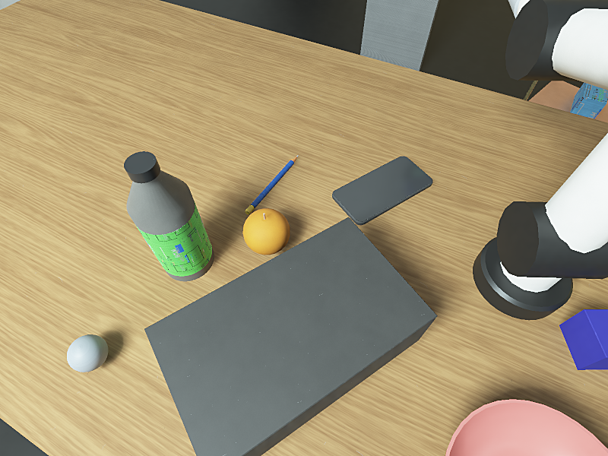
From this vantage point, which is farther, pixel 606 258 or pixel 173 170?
pixel 173 170

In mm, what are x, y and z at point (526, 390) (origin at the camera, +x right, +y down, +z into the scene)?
(244, 178, 405)

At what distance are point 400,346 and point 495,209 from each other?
29.2 cm

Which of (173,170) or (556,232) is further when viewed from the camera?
(173,170)

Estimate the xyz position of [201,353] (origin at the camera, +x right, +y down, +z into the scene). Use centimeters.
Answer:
(-9.7, 12.0, 35.1)

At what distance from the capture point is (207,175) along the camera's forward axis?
0.590 m

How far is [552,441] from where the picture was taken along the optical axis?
36.0cm

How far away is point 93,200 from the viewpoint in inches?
22.08

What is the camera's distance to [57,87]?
2.379 ft

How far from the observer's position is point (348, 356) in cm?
35.0

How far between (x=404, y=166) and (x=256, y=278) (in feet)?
1.064

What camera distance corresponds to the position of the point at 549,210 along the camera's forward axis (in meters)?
0.365

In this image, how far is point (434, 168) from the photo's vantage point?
0.597 metres

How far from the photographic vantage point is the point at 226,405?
12.82 inches

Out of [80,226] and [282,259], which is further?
[80,226]

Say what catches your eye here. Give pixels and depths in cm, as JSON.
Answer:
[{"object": "ball", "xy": [87, 353], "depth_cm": 39.3}, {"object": "box", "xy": [285, 341], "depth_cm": 35.8}, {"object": "pen", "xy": [270, 186], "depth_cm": 56.5}, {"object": "phone", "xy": [381, 190], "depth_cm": 56.0}]

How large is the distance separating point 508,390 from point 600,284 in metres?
0.204

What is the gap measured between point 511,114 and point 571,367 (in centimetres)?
45.3
